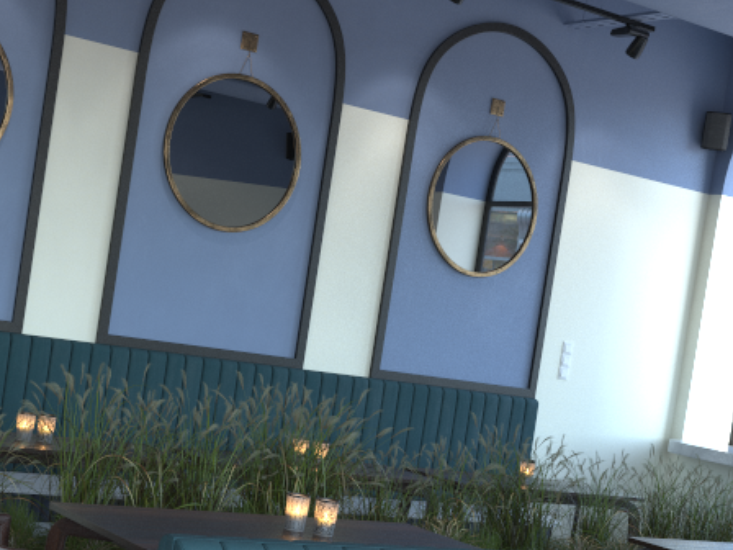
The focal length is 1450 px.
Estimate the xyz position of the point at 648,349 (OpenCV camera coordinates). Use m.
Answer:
(1.89, 0.51, 9.88)

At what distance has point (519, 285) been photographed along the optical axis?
30.1 ft

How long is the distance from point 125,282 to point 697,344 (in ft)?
14.0

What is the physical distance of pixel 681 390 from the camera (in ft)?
32.9

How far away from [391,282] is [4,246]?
2.40 metres

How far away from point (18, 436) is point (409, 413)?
3.13 metres

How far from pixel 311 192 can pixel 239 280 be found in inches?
26.5

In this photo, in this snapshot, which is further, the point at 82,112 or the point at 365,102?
the point at 365,102

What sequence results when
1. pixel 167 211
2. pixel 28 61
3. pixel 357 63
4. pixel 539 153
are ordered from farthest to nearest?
pixel 539 153 → pixel 357 63 → pixel 167 211 → pixel 28 61

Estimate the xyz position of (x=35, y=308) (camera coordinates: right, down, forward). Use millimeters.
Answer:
(-1692, 170, 7328)

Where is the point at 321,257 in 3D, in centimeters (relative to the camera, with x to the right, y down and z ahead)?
(-26, -10, 832)

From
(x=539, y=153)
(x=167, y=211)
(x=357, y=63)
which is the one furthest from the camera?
(x=539, y=153)

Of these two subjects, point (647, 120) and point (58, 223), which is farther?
point (647, 120)

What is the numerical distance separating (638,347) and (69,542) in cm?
562

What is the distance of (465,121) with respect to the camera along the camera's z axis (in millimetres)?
8855

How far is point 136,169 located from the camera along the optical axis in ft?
25.0

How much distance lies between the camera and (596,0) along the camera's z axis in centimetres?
940

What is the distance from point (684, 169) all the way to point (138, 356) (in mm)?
4239

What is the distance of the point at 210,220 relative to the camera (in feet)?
25.8

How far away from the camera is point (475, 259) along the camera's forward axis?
29.4 ft

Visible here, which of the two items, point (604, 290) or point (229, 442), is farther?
point (604, 290)

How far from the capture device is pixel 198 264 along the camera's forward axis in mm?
7857

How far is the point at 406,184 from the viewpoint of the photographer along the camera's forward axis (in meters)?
8.60
